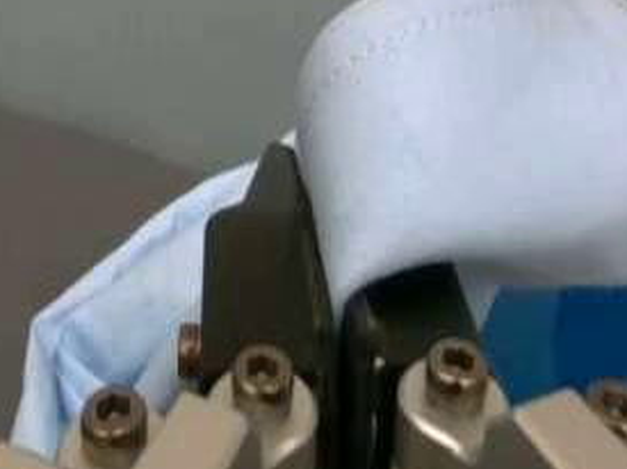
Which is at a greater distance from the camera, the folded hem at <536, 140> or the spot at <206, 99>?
the spot at <206, 99>
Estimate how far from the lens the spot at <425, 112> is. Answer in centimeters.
roughly 11.8 cm
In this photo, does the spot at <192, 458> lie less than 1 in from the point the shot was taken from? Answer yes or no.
no
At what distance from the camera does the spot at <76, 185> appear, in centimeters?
roughly 53.0 cm
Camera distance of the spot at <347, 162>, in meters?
roughly 0.120 m
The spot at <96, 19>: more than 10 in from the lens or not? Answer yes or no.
yes
